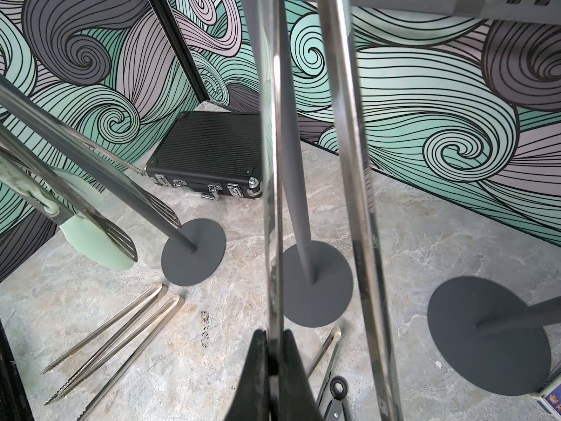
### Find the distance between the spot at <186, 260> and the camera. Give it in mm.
About 474 millimeters from the camera.

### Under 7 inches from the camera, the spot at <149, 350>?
no

